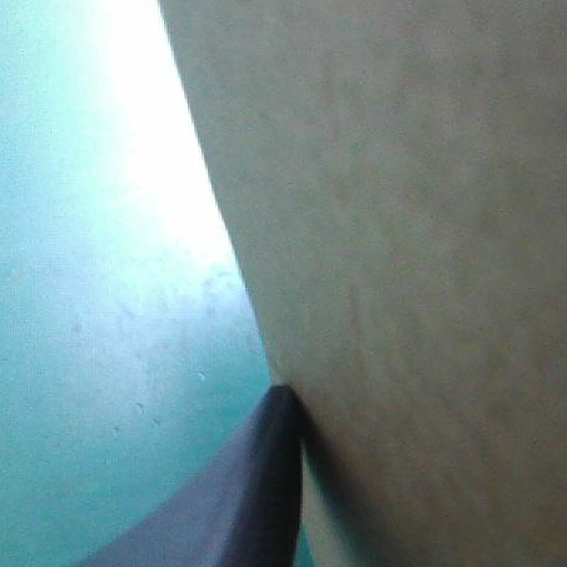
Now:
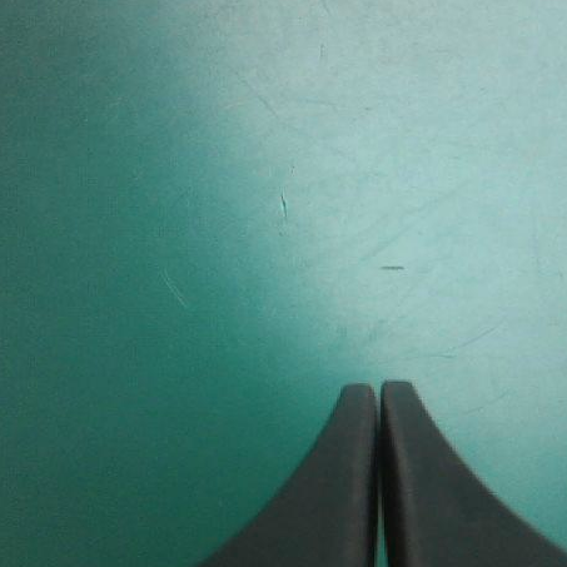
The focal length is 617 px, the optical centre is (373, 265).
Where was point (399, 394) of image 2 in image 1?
on the gripper
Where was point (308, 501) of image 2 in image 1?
on the gripper
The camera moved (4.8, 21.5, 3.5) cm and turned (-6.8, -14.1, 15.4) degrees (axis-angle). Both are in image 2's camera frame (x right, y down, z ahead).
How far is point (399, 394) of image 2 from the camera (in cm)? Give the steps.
In image 1: it moves with the camera, so can't triangulate
Depth by eye ≈ 10.9 cm
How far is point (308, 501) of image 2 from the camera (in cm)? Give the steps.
In image 1: it moves with the camera, so can't triangulate
Depth by eye ≈ 7.7 cm
